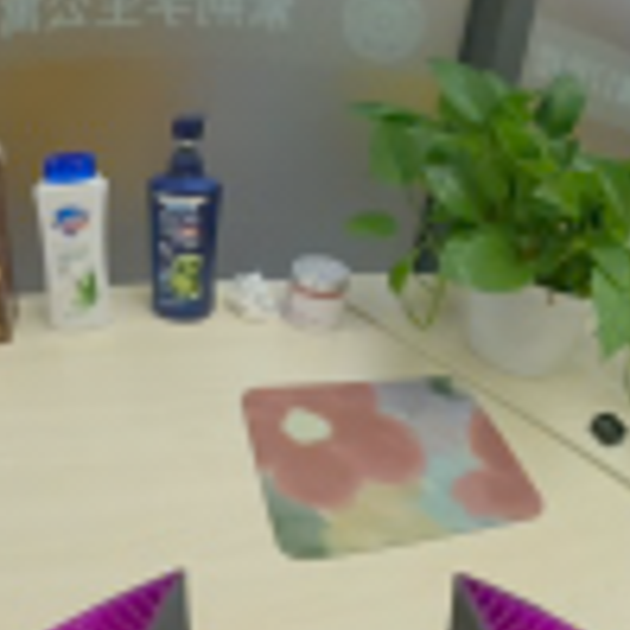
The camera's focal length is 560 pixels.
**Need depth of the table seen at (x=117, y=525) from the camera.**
40.0 cm

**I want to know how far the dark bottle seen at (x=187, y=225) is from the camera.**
58.9 cm

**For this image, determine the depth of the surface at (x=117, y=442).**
47.6 cm

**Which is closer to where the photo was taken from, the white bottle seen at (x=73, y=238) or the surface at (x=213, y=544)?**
The surface at (x=213, y=544)

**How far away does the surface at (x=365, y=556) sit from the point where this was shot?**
41.0 cm

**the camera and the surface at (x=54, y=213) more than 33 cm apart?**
Yes

